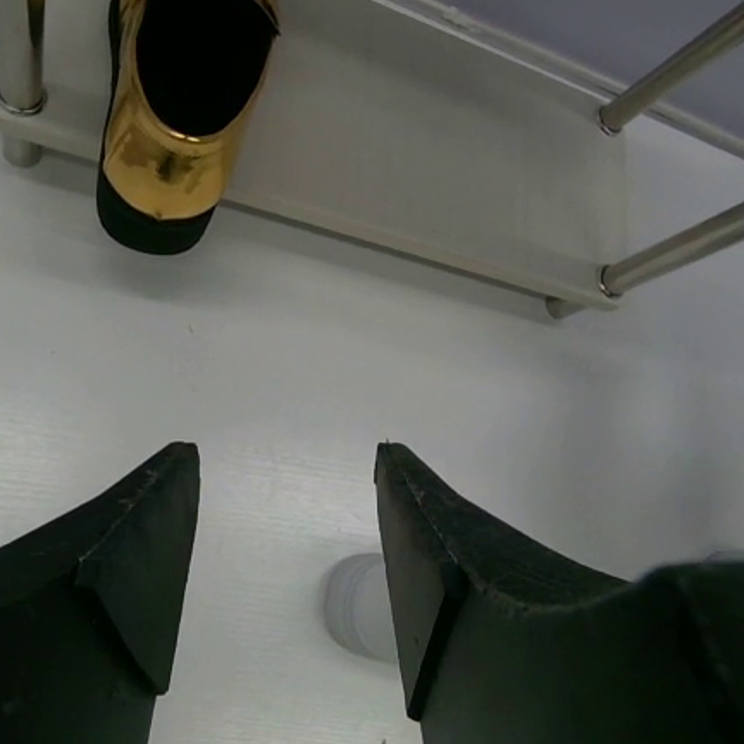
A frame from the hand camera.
Question: Scanning the image from right to left, is the gold loafer located at (192, 23) passed before the silver shelf leg located at (11, 23)?
Answer: yes

Question: To start with the rightmost of the two items in the image, which should the arm pick up, the gold loafer located at (192, 23) or the silver shelf leg located at (11, 23)?
Answer: the gold loafer

